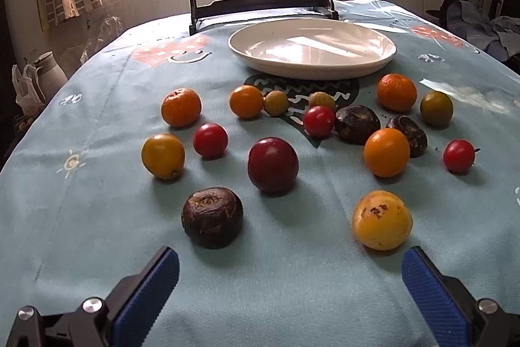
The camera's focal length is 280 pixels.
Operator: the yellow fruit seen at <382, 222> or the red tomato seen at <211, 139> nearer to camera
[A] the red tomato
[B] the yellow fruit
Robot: [B] the yellow fruit
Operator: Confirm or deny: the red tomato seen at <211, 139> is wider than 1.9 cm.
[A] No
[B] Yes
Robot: [B] Yes
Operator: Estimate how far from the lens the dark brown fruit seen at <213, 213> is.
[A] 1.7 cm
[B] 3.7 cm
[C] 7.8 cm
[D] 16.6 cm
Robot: [D] 16.6 cm
